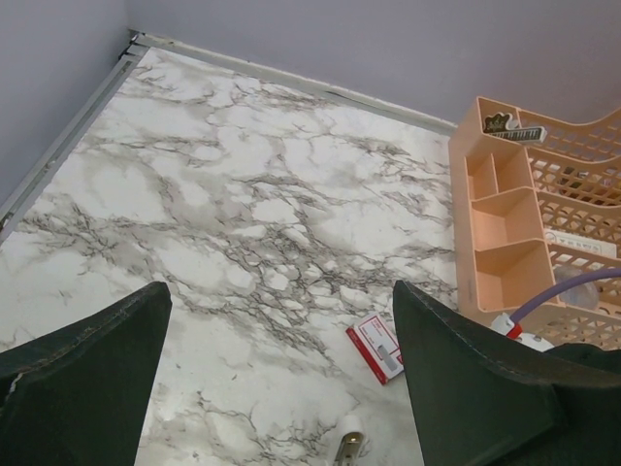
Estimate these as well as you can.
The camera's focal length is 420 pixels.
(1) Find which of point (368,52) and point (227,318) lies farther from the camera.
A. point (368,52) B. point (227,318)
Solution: A
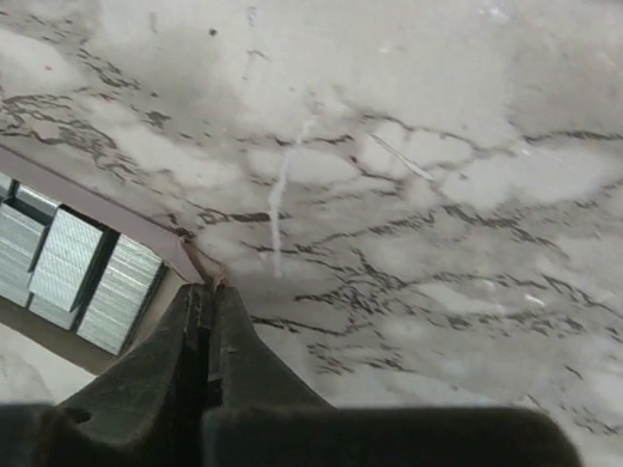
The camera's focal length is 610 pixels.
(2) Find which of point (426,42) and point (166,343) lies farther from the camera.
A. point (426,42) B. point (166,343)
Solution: A
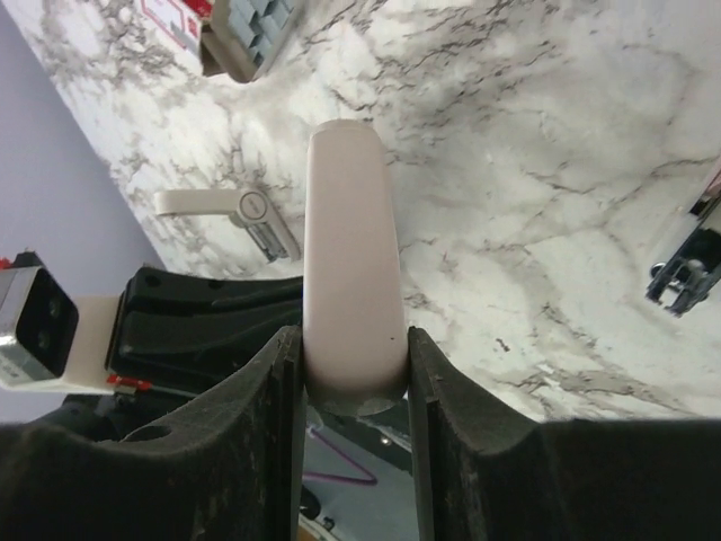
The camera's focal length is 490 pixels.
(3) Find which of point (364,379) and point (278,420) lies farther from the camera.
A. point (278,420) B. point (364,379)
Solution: B
